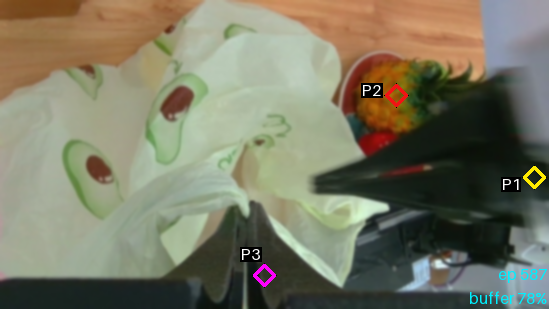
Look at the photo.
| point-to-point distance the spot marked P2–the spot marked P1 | 32.2 centimeters. |
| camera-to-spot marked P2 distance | 48.3 centimeters. |
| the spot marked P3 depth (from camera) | 7.9 centimeters. |
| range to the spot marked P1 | 17.4 centimeters. |
